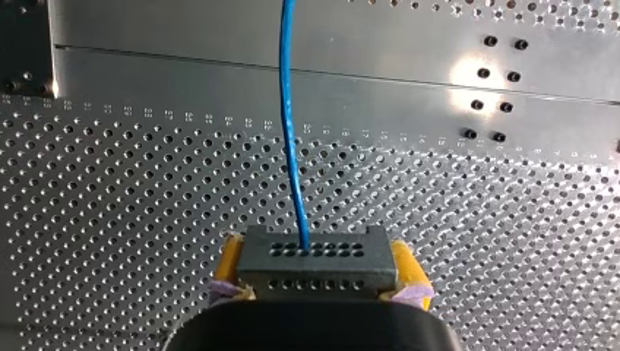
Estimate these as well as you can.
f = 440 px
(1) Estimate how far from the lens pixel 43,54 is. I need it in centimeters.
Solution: 42 centimeters from the camera.
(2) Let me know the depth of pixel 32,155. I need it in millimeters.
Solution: Maybe 455 millimeters.
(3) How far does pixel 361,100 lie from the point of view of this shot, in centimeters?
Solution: I'd estimate 44 centimeters.
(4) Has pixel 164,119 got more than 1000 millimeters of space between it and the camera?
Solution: No.
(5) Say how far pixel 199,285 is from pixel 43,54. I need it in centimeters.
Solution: Best guess: 28 centimeters.
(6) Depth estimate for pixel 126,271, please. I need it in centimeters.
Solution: It's roughly 50 centimeters from the lens.
